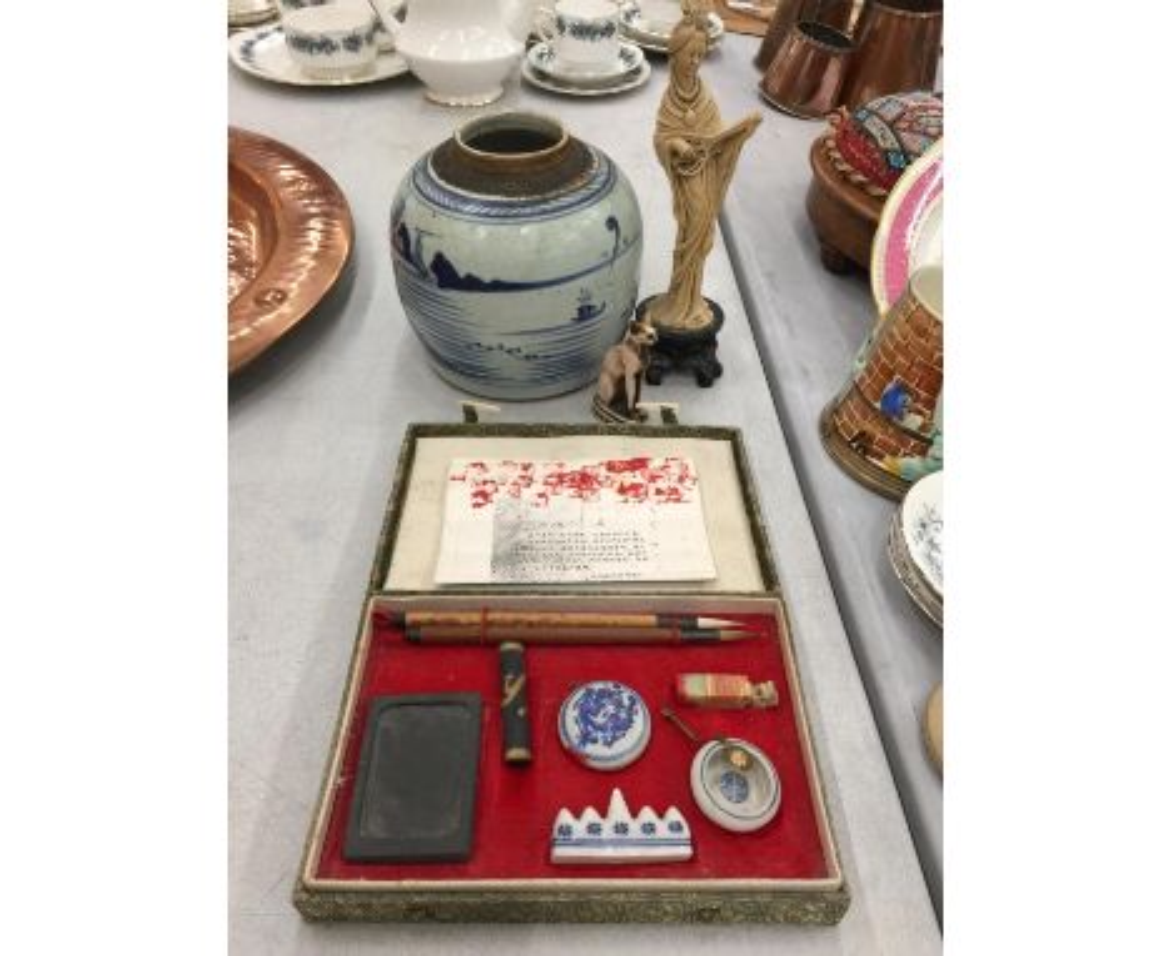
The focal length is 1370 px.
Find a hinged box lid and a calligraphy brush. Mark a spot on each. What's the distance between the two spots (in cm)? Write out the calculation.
Hinged box lid: pixel (571, 444), depth: about 94.5 cm
Calligraphy brush: pixel (556, 619), depth: about 82.0 cm
Difference across the image: about 10.8 cm
Depth difference = 94.5 - 82.0 = 12.5 cm
Distance = sqrt(difference across the image^2 + depth difference^2) = sqrt(10.8^2 + 12.5^2) = 16.5 cm
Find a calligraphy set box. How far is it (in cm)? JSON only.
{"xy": [574, 694], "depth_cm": 78.9}
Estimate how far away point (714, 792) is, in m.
0.744
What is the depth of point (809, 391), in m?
1.056
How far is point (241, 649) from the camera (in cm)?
84.7
